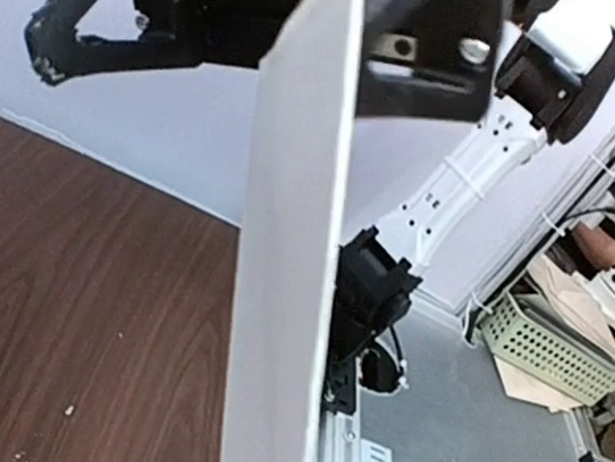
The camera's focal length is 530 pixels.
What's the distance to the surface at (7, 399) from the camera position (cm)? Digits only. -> 35.5
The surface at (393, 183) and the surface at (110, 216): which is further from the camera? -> surface at (393, 183)
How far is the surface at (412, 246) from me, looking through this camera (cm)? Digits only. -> 51.1
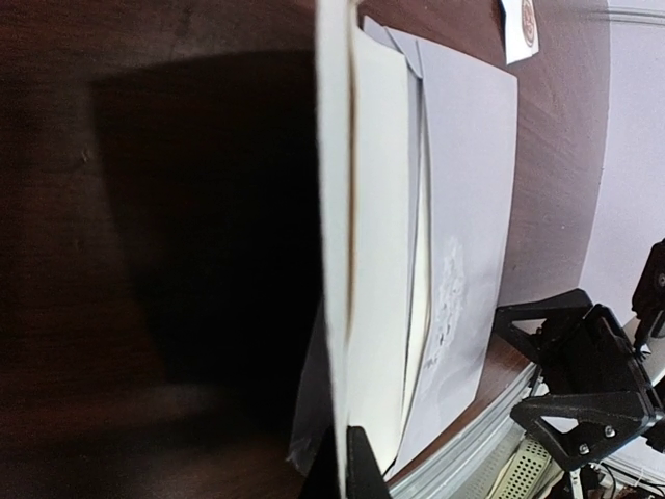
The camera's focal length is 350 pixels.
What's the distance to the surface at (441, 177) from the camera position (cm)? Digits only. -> 12.7
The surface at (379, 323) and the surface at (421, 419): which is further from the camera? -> surface at (421, 419)
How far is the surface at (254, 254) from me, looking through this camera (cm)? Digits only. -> 8.2
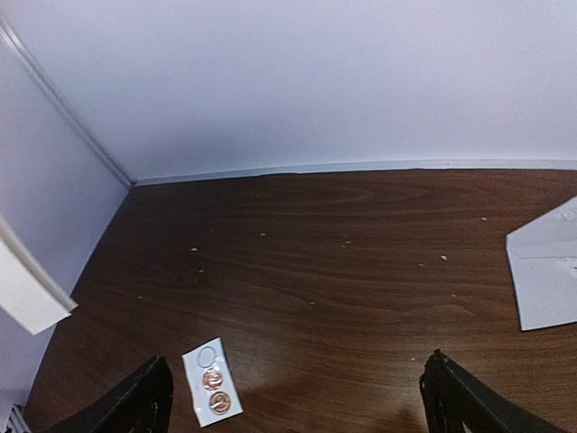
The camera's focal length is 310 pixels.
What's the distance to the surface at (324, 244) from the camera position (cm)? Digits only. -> 44.2
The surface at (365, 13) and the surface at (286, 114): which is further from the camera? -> surface at (286, 114)
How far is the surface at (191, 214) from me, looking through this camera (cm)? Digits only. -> 60.1
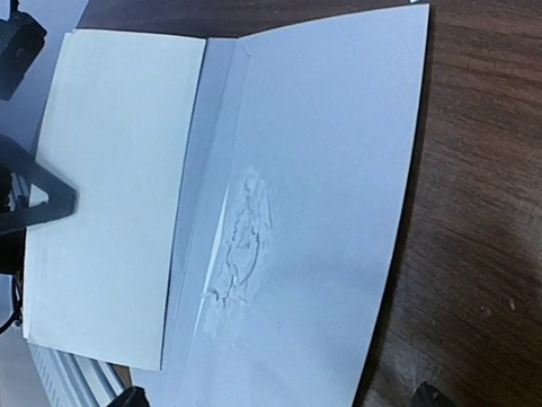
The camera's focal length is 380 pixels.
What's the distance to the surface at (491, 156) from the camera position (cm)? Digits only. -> 10.9
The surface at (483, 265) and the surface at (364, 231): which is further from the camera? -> surface at (364, 231)
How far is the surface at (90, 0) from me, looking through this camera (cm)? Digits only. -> 44.2
